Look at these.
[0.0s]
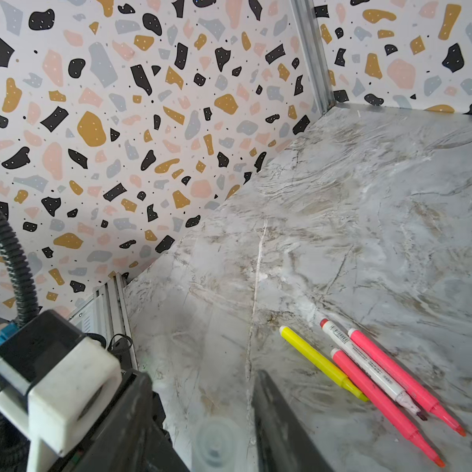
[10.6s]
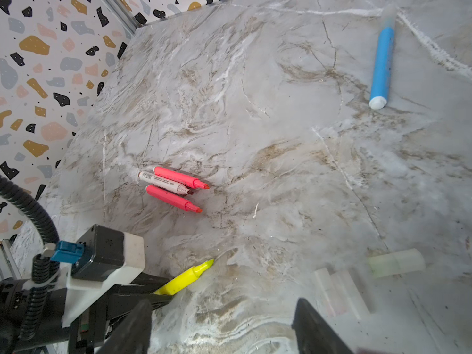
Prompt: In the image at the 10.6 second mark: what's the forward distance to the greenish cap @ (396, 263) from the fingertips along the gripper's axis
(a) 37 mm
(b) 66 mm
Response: b

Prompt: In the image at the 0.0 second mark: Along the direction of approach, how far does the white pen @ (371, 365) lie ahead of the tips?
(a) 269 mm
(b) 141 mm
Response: b

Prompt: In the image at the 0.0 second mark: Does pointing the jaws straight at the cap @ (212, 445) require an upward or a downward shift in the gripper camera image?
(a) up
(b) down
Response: b

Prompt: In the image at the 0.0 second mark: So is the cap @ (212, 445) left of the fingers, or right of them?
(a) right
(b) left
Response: a

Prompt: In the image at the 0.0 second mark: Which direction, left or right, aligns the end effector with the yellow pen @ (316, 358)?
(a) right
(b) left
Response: a

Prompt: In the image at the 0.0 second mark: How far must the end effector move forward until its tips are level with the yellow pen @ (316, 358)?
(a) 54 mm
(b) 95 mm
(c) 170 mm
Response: c

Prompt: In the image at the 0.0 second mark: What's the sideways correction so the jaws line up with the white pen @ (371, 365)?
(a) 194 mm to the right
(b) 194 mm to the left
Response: a

